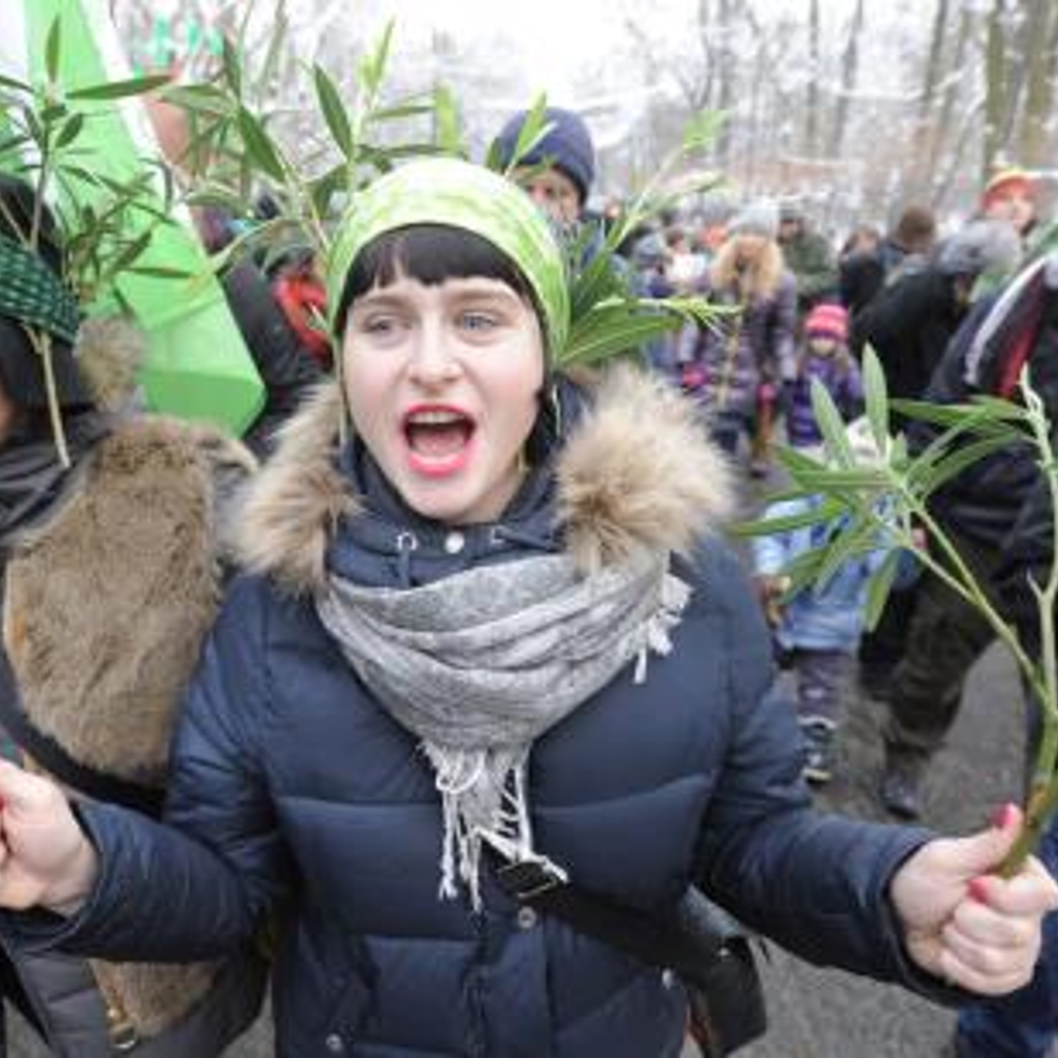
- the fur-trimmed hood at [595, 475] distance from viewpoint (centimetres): 97.5
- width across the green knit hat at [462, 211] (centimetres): 16.6
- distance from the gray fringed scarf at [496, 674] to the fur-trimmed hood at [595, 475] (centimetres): 17.8
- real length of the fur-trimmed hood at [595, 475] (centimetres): 38.9
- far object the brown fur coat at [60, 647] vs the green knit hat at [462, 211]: brown fur coat
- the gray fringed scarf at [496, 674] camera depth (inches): 36.4
